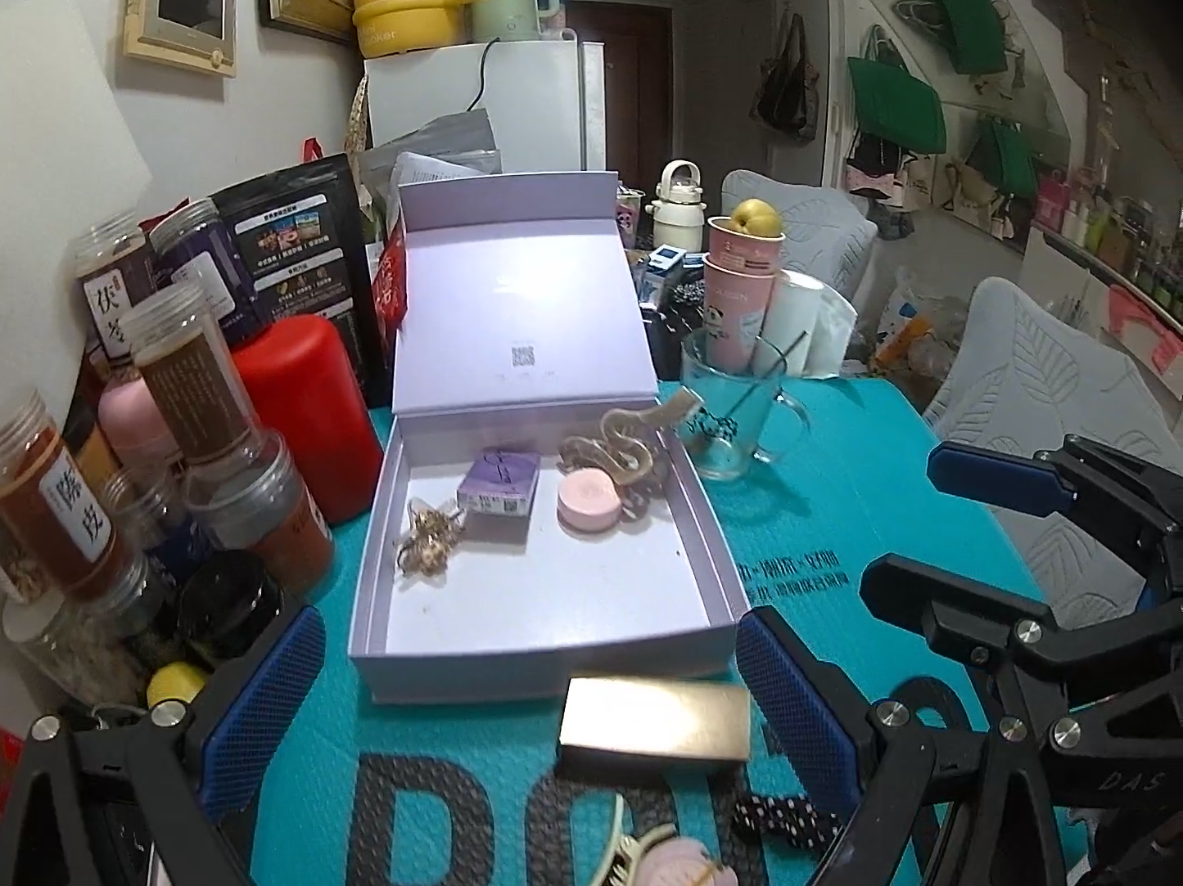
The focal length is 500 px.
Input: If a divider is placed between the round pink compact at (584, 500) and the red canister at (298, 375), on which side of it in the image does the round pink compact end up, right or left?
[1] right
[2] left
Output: 1
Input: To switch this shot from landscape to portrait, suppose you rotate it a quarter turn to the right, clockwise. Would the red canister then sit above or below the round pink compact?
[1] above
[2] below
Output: 1
